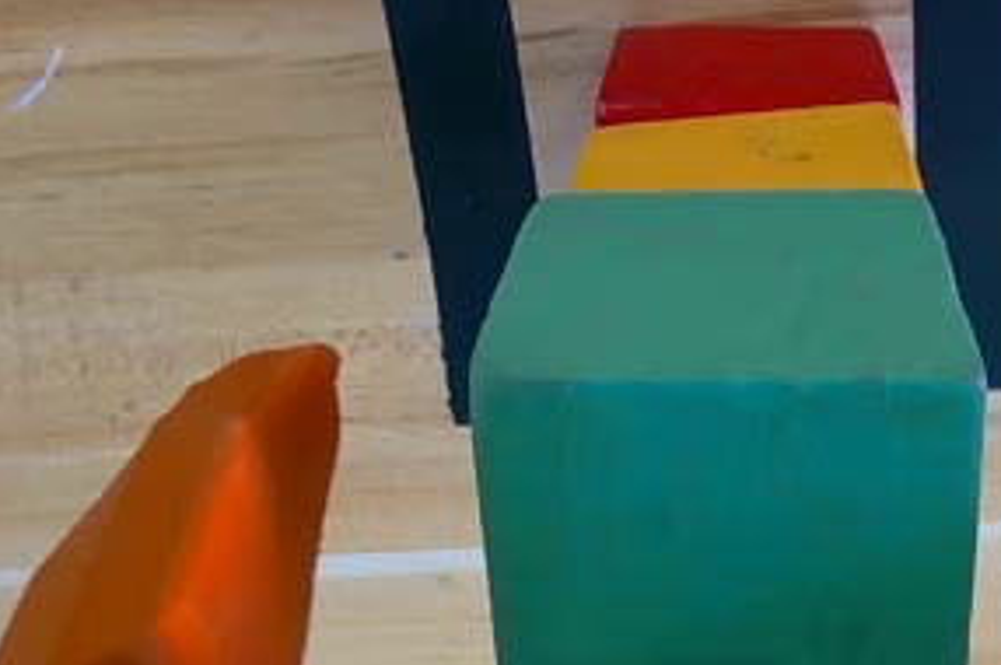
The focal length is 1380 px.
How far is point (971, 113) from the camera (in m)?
0.22
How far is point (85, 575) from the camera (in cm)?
10.3
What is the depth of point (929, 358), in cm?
10.8
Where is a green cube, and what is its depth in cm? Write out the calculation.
Location: (733, 460)
Opposite edges: (477, 470), (978, 470)
Size in pixels = 978 − 477 = 501 px
True size ≈ 4.0 cm
Depth = focal length × true size ÷ size in pixels = 1380 × 4.0 ÷ 501 = 11.0 cm
